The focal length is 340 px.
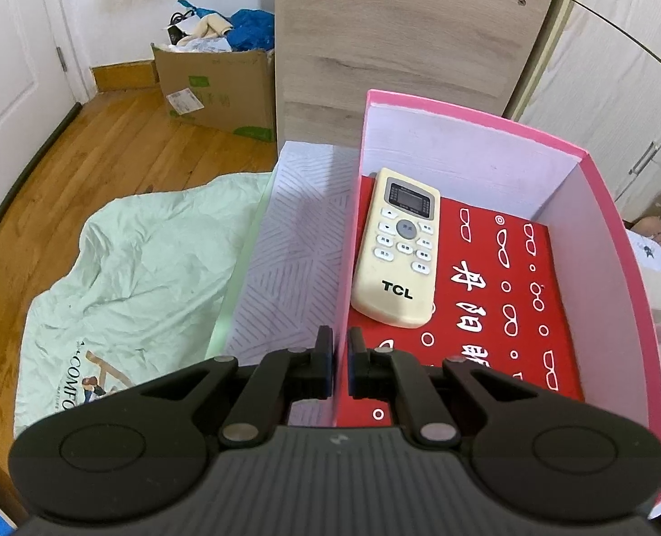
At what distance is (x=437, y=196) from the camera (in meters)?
0.26

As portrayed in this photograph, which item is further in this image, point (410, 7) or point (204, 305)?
point (204, 305)

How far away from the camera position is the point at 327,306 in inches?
9.26

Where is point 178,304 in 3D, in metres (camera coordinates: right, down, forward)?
(-0.278, 0.068, 0.573)

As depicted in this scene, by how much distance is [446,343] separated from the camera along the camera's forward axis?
8.51 inches

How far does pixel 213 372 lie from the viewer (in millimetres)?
82

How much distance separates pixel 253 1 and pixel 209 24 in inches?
5.37

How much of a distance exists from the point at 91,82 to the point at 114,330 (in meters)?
1.06

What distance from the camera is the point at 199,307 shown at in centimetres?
57.6

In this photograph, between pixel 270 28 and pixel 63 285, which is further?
pixel 270 28

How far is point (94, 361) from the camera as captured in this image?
1.591ft

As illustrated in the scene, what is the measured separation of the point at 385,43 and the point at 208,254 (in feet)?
1.66

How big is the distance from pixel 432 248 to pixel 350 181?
0.355 feet

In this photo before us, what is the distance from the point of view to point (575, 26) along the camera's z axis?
0.32m

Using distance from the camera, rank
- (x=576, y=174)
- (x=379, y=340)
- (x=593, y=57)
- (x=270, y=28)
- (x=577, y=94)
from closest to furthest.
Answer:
1. (x=379, y=340)
2. (x=576, y=174)
3. (x=593, y=57)
4. (x=577, y=94)
5. (x=270, y=28)

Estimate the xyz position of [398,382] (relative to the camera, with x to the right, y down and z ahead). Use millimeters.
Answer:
(17, 30, 82)

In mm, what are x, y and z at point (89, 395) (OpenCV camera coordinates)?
(-430, 233, 457)

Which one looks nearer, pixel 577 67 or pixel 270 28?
pixel 577 67

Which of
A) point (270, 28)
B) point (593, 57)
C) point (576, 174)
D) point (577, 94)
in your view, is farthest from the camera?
point (270, 28)

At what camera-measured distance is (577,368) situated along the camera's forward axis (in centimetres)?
20.9

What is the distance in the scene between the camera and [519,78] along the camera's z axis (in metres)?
0.47

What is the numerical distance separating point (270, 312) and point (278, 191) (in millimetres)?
115

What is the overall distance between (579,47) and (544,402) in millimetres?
607
